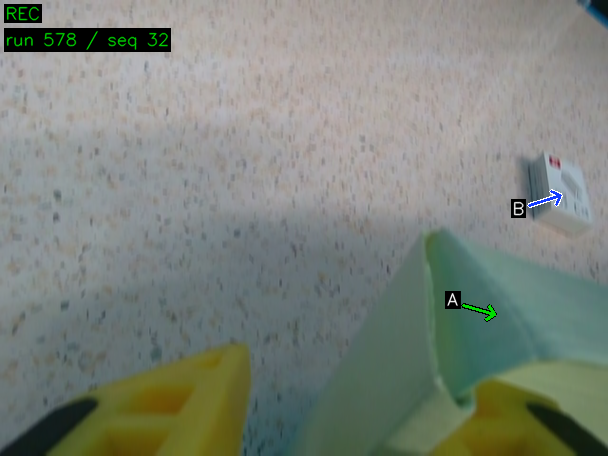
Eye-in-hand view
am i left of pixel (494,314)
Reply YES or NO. YES
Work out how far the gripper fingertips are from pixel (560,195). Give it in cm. 22.5
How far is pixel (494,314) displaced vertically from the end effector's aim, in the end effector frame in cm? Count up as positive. +3.3
